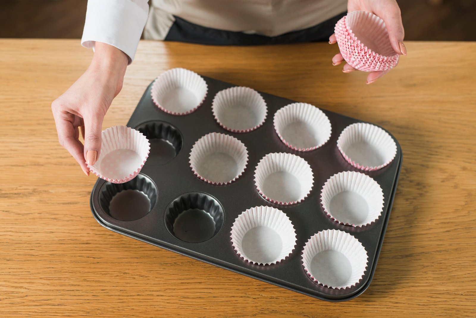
[request] Width across the white cupcake liner at <334, 259>, please. Give it in millimetres. No need to be exact. Reply in plain English.
[reply] 69 mm wide.
[request] What's the real length of the muffin tray, longest dimension? Give it in millimetres. No need to be exact. Reply in plain English.
[reply] It comes to about 323 mm.
[request] teleop here, will the polka dot cupcake liner at <365, 42> fit between the pads at 40 mm open?
[reply] no
[request] Give the depth of the polka dot cupcake liner at <365, 42> relative to the camera. Give it in millimetres. No need to be exact. Reply in plain English.
[reply] Maybe 689 mm.
[request] In this picture, how far from the camera is the muffin tray? Give it in millimetres. No need to be exact. Reply in plain English.
[reply] Estimated at 650 mm.
[request] Report the depth value at the white cupcake liner at <334, 259>. Give it in millimetres. No need to be exact. Reply in plain English.
[reply] Estimated at 632 mm.
